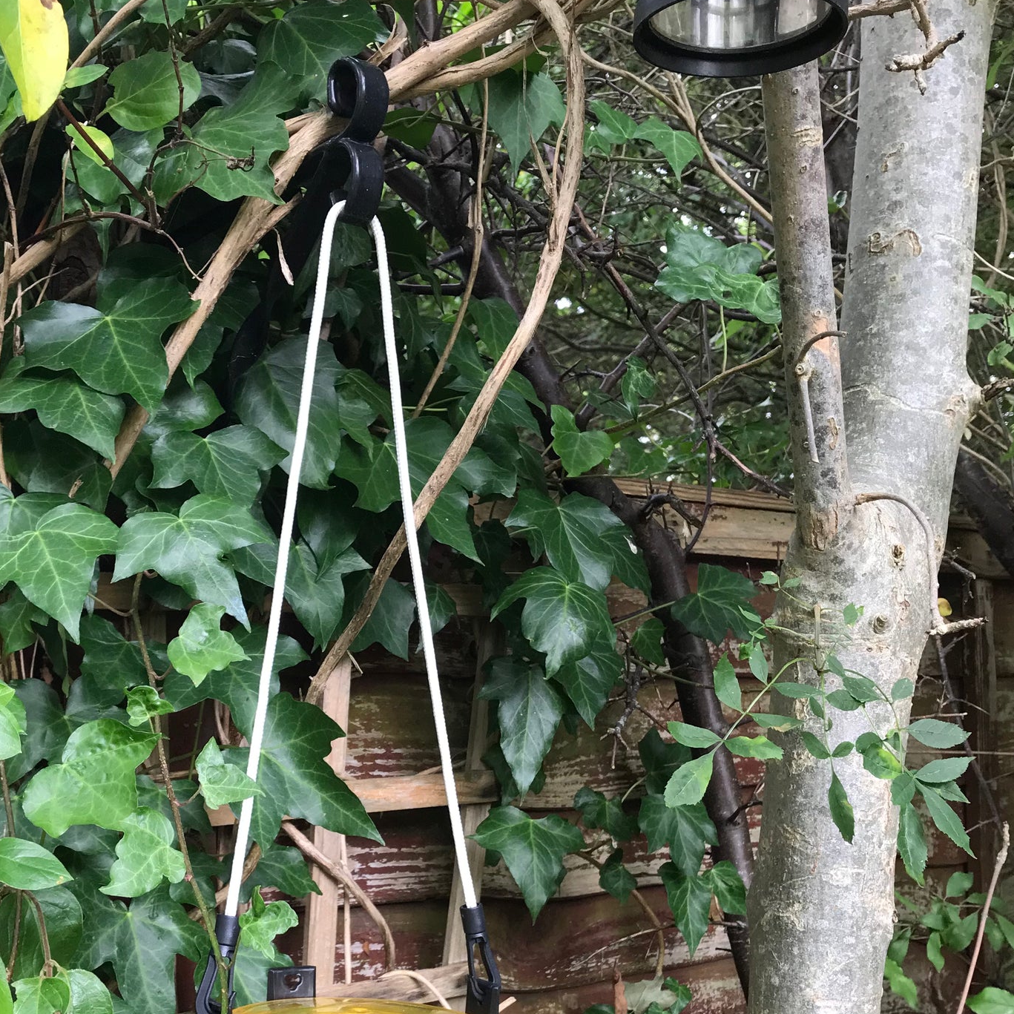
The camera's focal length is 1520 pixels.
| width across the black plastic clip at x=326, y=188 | 3.7 cm |
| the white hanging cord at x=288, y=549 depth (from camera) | 66.6 cm |
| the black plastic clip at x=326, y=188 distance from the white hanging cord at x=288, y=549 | 16.7 cm |
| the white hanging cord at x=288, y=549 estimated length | 31.8 cm |
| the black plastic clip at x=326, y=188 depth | 68.6 cm |
